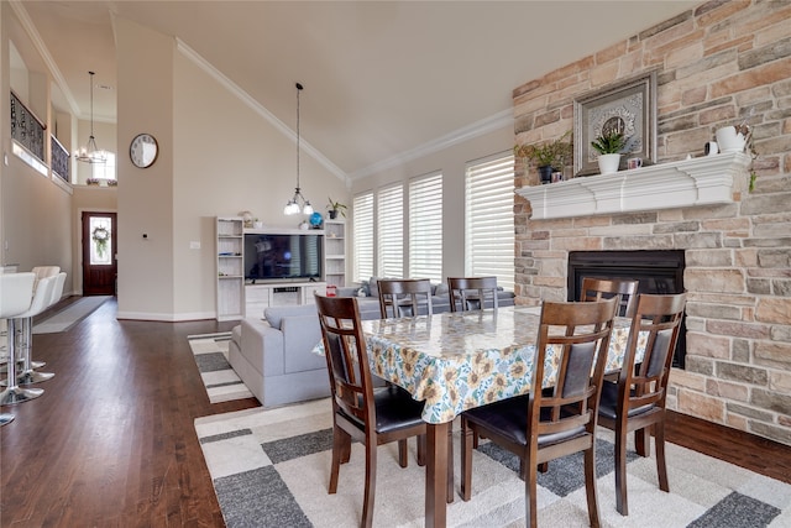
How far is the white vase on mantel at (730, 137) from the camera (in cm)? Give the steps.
Endpoints: (715, 139), (745, 139)
Physical span ≈ 19.4 cm
Apparent span = 745 - 715 = 30 px
Focal length ≈ 420 px
Distance = focal length * physical span / apparent span = 420 * 19.4 / 30 = 271.6 cm
